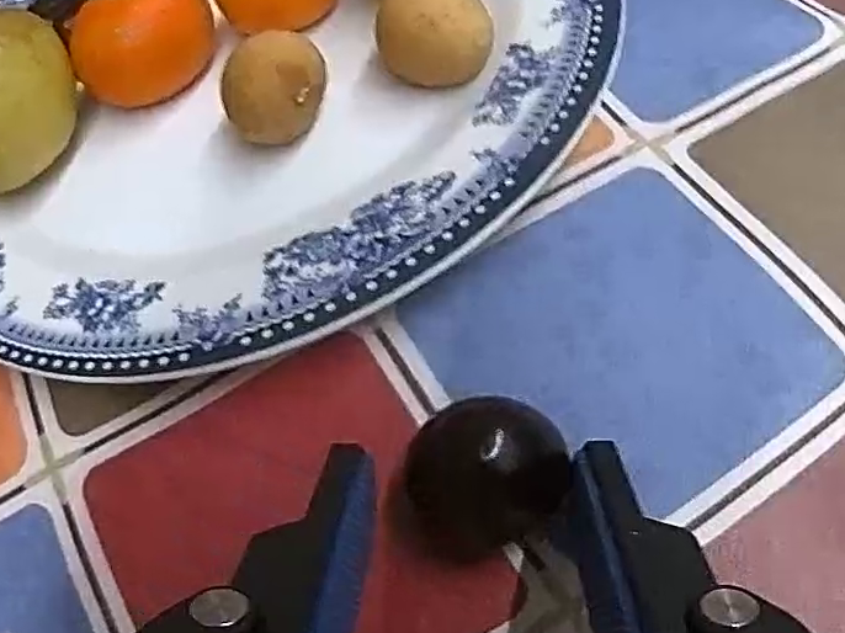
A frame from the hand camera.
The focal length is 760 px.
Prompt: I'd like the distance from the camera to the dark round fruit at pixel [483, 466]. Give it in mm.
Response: Approximately 113 millimeters

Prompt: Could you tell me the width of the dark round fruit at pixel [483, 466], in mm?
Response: Approximately 26 millimeters

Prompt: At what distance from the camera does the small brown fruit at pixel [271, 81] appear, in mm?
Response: Approximately 163 millimeters

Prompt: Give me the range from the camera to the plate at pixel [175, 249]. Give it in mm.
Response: Approximately 163 millimeters

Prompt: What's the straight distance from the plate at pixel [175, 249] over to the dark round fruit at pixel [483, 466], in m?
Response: Approximately 0.091 meters

